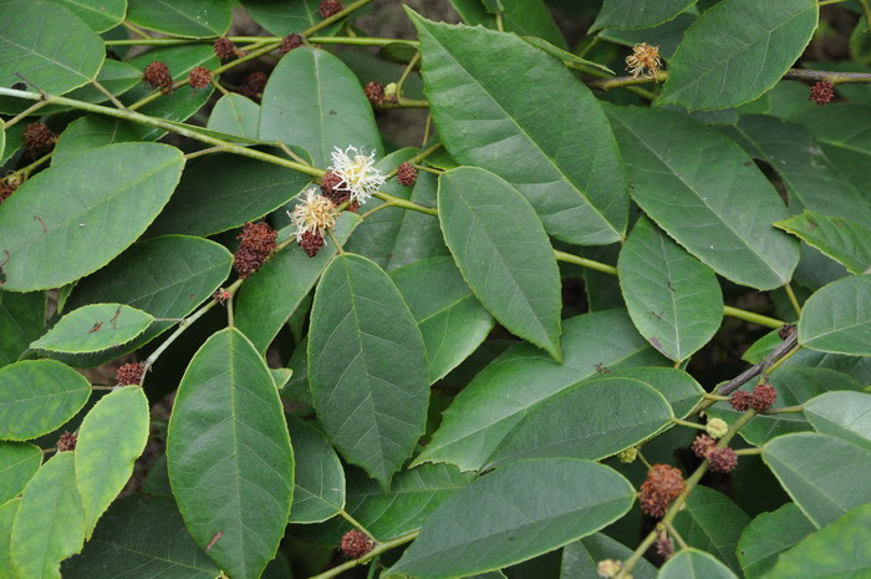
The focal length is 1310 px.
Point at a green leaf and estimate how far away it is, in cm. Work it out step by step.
Location: (531, 385)
Edges: (414, 460), (631, 325)
Apparent size = √((631 - 414)² + (460 - 325)²) = 256 px
Actual size ≈ 7.6 cm
Distance = focal length · actual size / apparent size = 1310 · 7.6 / 256 = 38.9 cm
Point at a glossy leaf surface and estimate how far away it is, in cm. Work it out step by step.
Location: (361, 372)
Edges: (346, 253), (386, 484)
Apparent size = √((386 - 346)² + (484 - 253)²) = 234 px
Actual size ≈ 6.7 cm
Distance = focal length · actual size / apparent size = 1310 · 6.7 / 234 = 37.5 cm
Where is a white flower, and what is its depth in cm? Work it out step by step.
Location: (356, 173)
Edges: (336, 147), (372, 193)
Apparent size = √((372 - 336)² + (193 - 147)²) = 58 px
Actual size ≈ 1.7 cm
Distance = focal length · actual size / apparent size = 1310 · 1.7 / 58 = 38.4 cm
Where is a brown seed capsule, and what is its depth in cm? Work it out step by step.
Location: (661, 489)
Edges: (647, 513), (673, 467)
Apparent size = √((673 - 647)² + (513 - 467)²) = 53 px
Actual size ≈ 1.4 cm
Distance = focal length · actual size / apparent size = 1310 · 1.4 / 53 = 34.6 cm
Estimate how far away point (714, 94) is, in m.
0.40
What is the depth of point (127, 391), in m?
0.36
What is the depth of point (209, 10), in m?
0.45
